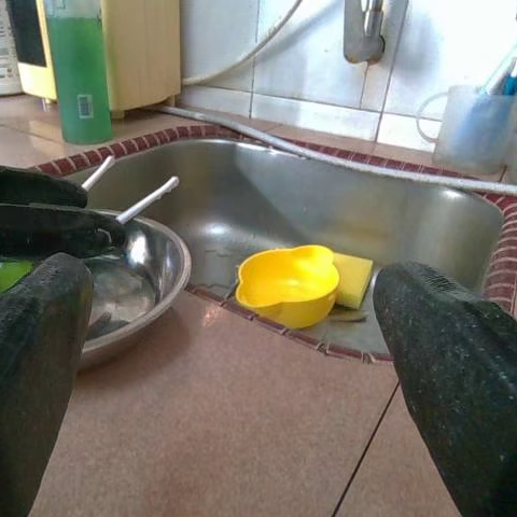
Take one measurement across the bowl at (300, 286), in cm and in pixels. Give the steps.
Actual size ≈ 10.9 cm
Edges: (236, 295), (338, 282)
Size in pixels = √((338 − 236)² + (295 − 282)²) = 103 px
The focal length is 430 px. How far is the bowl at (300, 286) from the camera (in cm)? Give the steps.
Distance from the camera = focal length × actual size ÷ size in pixels = 430 × 10.9 ÷ 103 = 45.5 cm
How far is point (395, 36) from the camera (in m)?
0.507
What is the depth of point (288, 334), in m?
0.231
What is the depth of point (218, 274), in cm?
56.8
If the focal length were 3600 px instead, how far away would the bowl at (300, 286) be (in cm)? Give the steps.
Distance from the camera = focal length × actual size ÷ size in pixels = 3600 × 10.9 ÷ 103 = 381.0 cm
